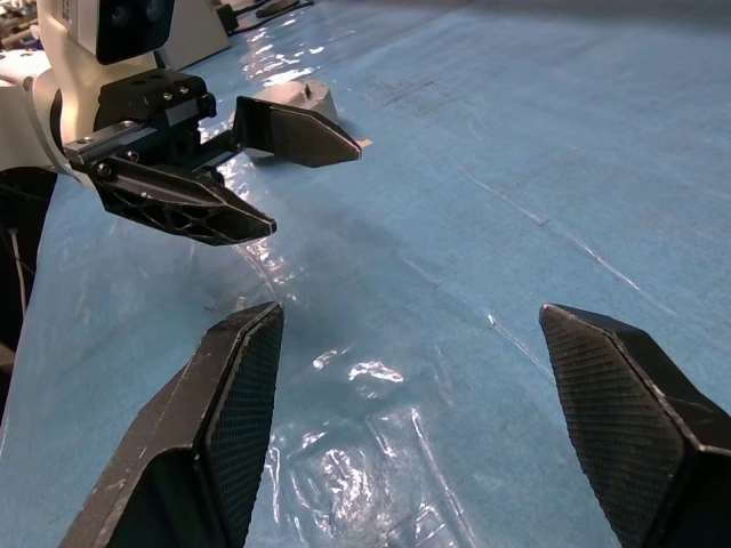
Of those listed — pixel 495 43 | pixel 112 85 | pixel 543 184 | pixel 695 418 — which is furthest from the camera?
pixel 495 43

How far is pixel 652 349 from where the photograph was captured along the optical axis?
7.5cm

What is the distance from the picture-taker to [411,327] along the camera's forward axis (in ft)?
0.688

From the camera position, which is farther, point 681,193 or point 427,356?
point 681,193

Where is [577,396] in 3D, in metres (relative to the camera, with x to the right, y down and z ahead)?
(0.042, 0.023, 0.089)

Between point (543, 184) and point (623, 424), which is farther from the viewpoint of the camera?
point (543, 184)

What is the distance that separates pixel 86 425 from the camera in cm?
22.5

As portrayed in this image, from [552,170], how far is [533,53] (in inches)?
7.76

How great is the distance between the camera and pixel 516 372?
0.585 ft

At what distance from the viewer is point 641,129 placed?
272mm

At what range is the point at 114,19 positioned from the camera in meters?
0.173

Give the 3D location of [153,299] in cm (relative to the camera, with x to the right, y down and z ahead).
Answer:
(-13.3, 1.4, 28.8)

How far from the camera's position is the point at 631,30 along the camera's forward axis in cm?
38.0

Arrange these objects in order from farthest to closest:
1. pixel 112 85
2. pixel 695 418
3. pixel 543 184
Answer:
pixel 543 184 > pixel 112 85 > pixel 695 418

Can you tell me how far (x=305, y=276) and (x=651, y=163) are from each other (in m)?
0.201

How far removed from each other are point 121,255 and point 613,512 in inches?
14.06

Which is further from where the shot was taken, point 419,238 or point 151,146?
point 419,238

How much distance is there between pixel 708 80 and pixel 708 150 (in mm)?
85

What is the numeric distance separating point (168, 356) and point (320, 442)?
0.362 ft

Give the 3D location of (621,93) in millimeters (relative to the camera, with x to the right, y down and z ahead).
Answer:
(178, -128, 309)

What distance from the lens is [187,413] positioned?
6.4 cm

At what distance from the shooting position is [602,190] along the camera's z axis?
0.792 feet

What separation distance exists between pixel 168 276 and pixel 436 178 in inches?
7.46
